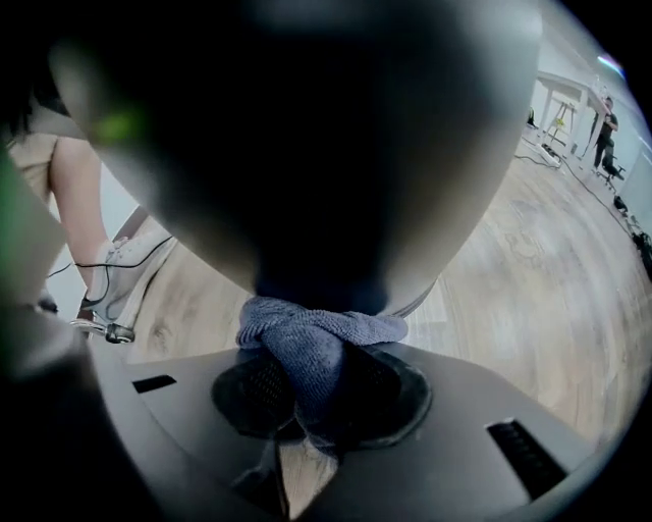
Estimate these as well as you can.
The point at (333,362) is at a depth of 7.5cm.
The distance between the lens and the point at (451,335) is 9.6cm.
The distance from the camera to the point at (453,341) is 9.4cm.
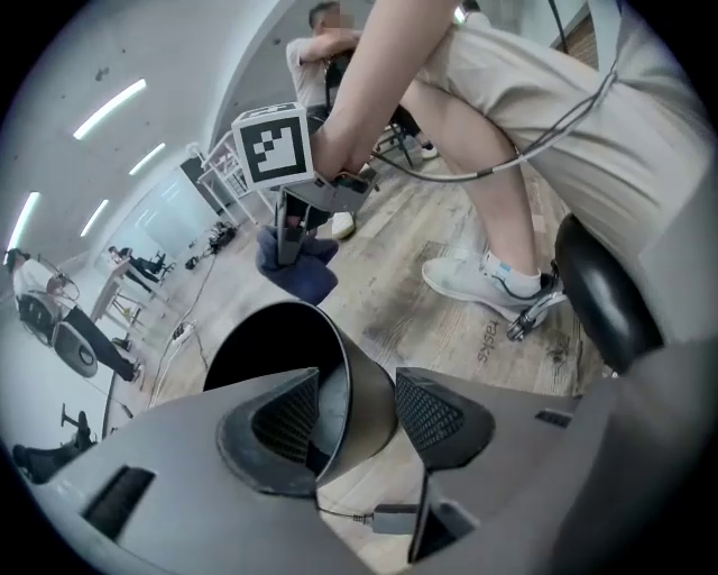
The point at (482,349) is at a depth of 30.4cm.
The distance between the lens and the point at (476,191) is 23.3cm.
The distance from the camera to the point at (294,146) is 11.7cm.
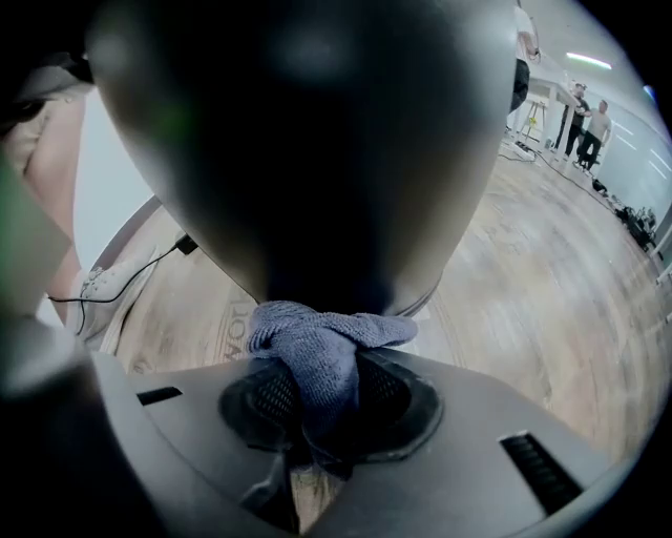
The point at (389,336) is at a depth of 9.2cm.
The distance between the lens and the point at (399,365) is 7.0cm.
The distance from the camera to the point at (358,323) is 9.0cm.
